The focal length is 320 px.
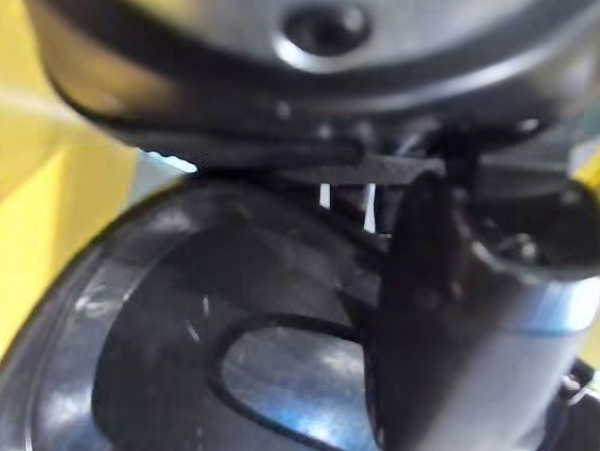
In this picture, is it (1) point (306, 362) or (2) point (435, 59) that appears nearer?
(2) point (435, 59)

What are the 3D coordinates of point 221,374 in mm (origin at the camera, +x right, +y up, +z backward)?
(-22, -42, -89)

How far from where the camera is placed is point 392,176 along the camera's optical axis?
6.6 centimetres

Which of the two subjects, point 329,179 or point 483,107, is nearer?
point 483,107

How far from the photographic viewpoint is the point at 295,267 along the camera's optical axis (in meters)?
0.085

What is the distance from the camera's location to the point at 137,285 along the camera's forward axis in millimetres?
88

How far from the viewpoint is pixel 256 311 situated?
8.7 cm

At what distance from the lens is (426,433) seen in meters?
0.056

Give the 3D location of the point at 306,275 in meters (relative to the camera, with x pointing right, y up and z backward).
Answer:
(0.002, -0.013, -0.085)

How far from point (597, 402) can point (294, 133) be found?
0.606 ft

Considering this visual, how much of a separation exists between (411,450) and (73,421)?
0.288 ft

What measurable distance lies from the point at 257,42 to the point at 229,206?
0.144 feet

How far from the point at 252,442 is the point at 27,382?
0.060 m

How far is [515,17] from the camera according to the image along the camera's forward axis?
0.041 meters

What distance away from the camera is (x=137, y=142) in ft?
0.220

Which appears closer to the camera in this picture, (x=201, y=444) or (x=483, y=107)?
(x=483, y=107)

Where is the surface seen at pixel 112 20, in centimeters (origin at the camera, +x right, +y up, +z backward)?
(-2.5, 2.7, -4.7)

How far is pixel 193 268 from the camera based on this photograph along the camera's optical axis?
3.43 inches

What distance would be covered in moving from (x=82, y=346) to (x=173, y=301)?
2.6cm

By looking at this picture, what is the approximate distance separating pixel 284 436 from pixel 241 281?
50 mm

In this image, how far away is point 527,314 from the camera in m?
0.042
